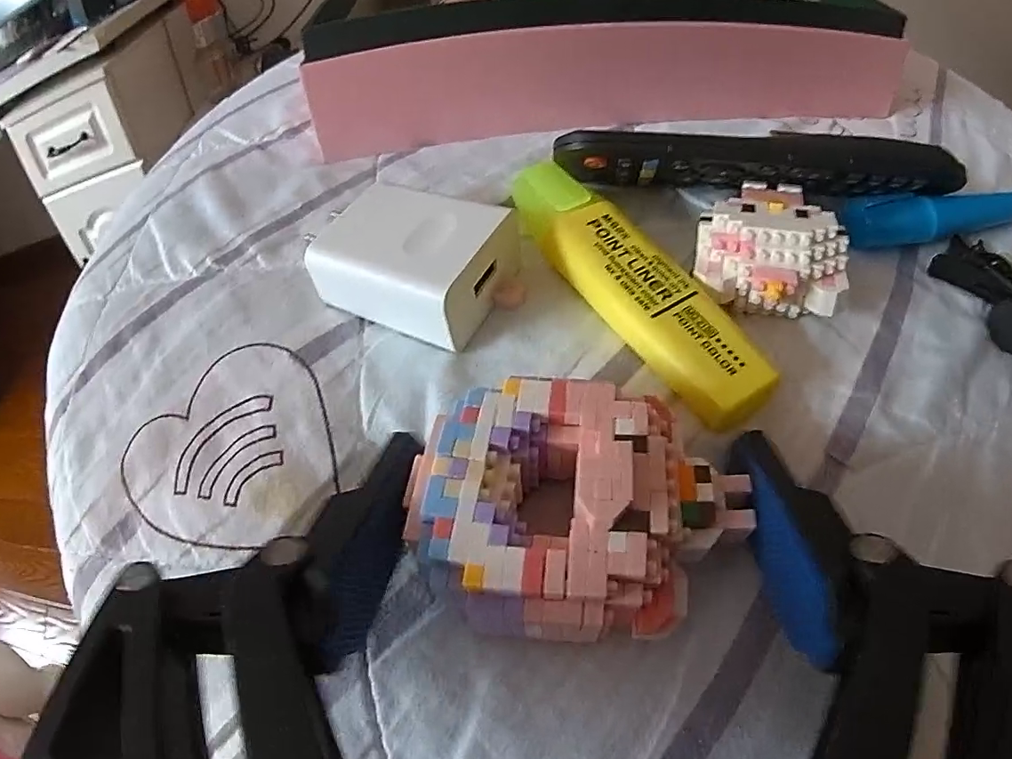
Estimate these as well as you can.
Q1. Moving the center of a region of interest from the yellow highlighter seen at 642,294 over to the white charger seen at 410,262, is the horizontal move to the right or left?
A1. Left

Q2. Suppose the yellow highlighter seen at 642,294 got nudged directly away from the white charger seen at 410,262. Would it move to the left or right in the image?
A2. Right

